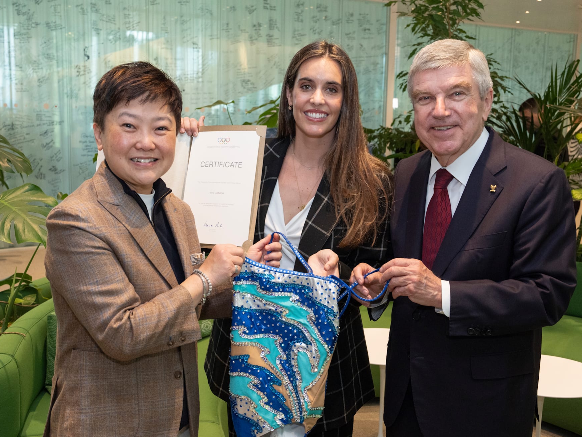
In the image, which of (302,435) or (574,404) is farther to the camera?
(574,404)

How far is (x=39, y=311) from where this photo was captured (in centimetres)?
267

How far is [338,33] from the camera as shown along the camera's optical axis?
8.95 metres

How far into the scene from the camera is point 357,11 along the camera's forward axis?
29.5 feet

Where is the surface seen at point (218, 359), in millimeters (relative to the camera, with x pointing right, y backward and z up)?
(-252, -1813, -487)

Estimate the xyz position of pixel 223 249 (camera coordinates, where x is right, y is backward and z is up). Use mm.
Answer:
(-174, -1351, -80)

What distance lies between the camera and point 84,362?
4.02 ft

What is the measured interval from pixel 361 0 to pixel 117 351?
8.89 meters

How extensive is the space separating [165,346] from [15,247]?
7172mm

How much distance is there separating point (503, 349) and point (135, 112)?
1221 millimetres

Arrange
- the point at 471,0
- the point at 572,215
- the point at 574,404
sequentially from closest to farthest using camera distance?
the point at 572,215 < the point at 574,404 < the point at 471,0

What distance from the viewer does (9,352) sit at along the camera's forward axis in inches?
86.4

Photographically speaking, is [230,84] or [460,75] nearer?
[460,75]

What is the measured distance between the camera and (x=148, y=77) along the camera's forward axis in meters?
1.30

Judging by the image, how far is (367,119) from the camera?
9454mm

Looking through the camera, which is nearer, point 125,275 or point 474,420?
point 125,275

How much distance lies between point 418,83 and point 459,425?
1.03m

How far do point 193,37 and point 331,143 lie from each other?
666cm

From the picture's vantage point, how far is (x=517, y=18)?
9937mm

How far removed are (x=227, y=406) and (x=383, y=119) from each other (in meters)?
7.89

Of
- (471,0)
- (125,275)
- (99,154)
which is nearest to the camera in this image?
(125,275)

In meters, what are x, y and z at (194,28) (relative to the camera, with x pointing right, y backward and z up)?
(-1.46, -7.92, 2.88)

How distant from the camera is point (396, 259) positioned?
1502 mm
